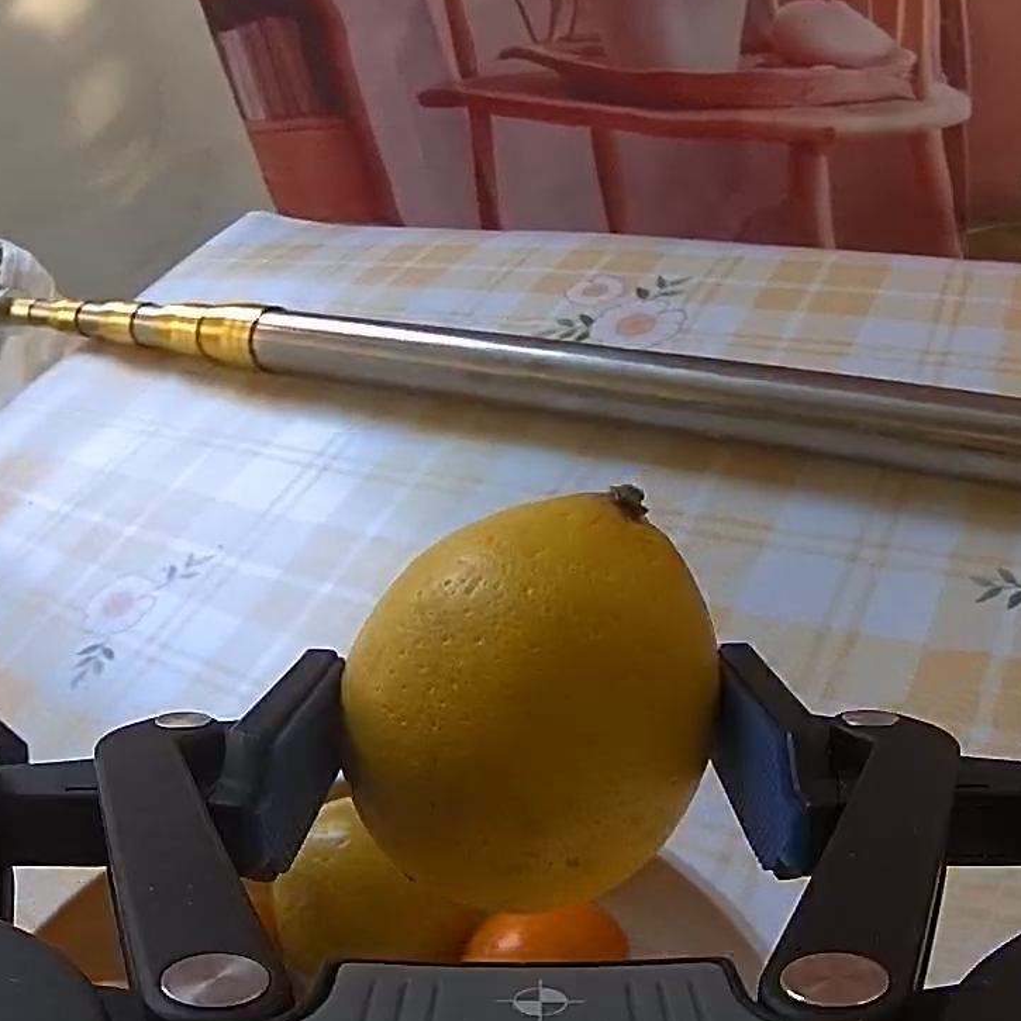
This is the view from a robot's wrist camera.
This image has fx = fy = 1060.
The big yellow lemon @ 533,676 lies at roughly 12 cm from the camera.
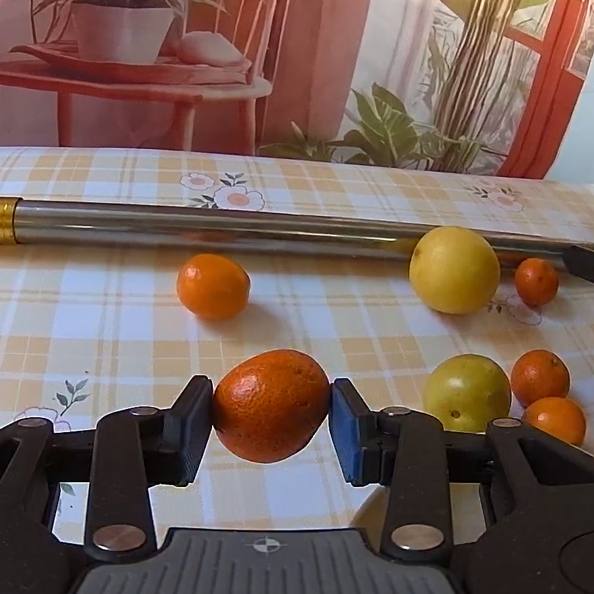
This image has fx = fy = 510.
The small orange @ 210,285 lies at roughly 27 cm from the camera.
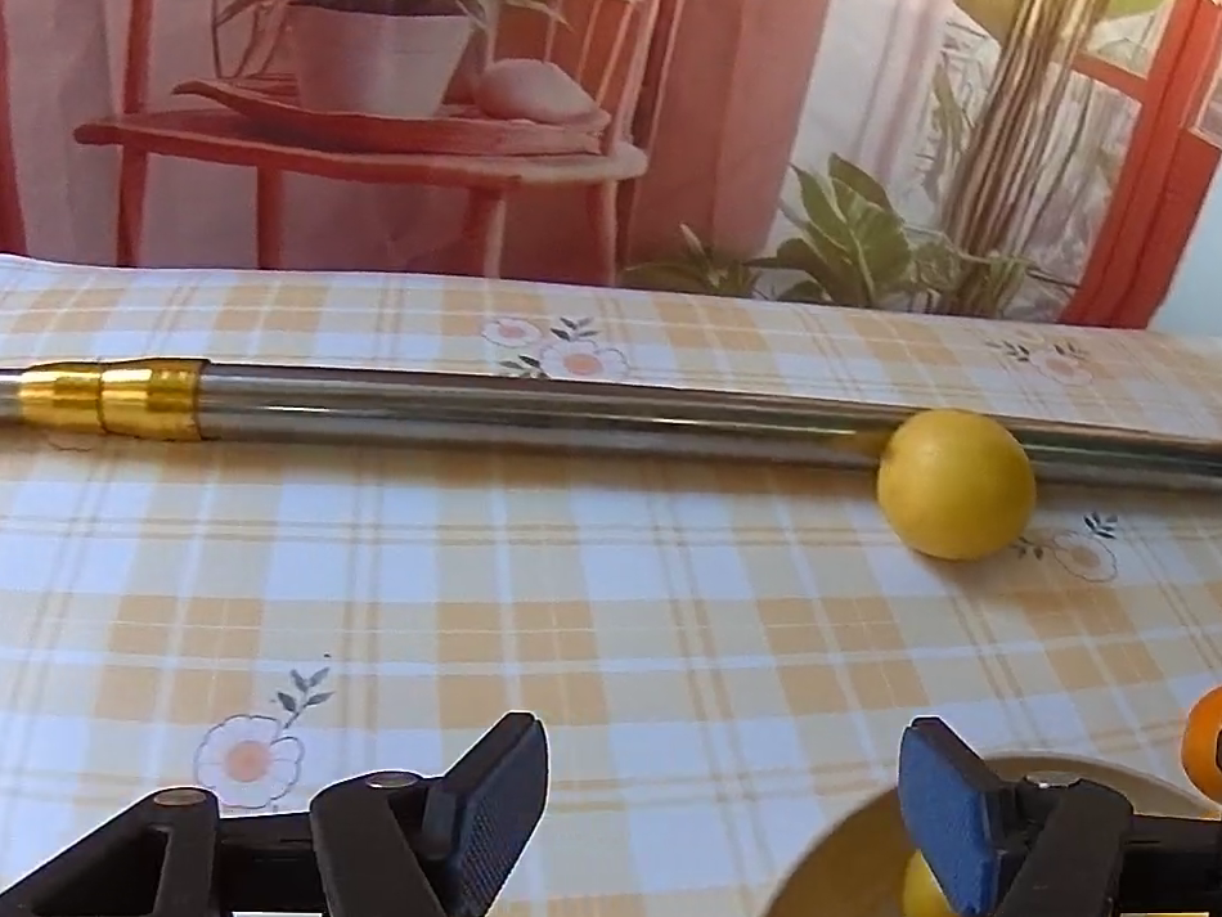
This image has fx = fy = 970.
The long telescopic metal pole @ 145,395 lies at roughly 30 cm from the camera.
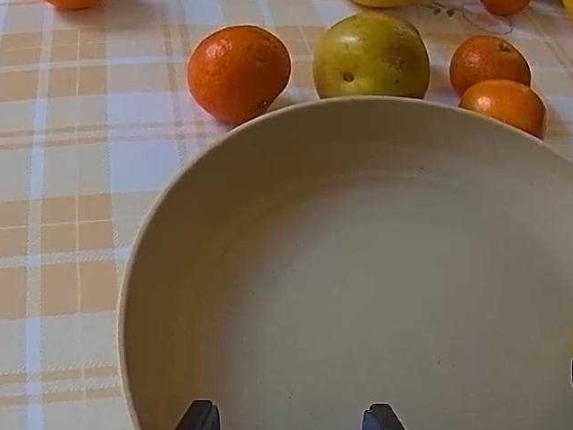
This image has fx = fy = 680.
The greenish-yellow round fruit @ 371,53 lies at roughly 24 cm from the camera.
